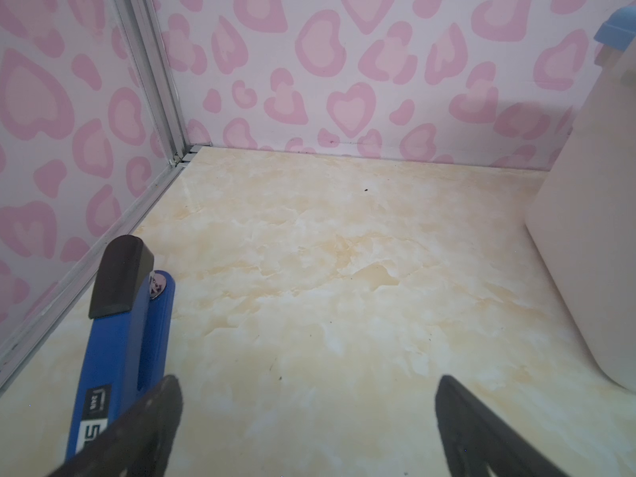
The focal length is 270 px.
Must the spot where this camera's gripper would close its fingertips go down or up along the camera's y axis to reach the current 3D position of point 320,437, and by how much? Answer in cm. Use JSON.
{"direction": "down", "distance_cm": 6.7}

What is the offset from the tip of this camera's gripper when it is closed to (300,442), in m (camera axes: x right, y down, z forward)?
(-0.006, 0.069, 0.073)

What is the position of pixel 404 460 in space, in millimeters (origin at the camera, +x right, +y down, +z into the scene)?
(52, 125, 164)

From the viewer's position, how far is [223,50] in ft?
1.230

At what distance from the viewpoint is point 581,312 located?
0.223 m

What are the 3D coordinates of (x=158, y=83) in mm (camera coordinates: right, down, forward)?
(-237, -215, 383)

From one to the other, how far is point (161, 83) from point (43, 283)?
0.291 meters

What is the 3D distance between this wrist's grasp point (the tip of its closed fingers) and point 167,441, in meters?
0.045

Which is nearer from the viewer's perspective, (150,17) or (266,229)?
(266,229)

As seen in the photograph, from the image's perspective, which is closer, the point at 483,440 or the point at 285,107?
the point at 483,440

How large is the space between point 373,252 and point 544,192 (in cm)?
18.7

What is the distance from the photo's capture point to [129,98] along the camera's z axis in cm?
36.2

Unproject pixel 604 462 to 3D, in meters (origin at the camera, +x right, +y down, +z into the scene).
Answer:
(0.170, 0.124, 0.167)

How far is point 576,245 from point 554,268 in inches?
1.18

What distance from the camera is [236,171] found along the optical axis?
1.241ft

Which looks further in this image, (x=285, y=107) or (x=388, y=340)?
(x=285, y=107)

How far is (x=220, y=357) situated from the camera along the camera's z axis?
0.654 ft

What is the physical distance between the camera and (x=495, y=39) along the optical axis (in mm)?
349

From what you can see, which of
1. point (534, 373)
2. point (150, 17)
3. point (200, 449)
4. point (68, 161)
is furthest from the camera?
point (150, 17)

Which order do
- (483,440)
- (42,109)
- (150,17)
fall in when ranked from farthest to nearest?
(150,17)
(42,109)
(483,440)

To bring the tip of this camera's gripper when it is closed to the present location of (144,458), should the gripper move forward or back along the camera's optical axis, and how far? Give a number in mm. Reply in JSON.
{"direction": "back", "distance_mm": 20}

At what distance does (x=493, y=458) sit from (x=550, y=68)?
0.475 metres

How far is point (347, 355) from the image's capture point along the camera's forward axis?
20.5cm

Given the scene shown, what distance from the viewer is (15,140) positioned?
23.5 cm

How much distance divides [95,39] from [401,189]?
0.412m

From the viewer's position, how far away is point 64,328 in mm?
208

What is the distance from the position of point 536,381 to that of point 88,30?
0.537 m
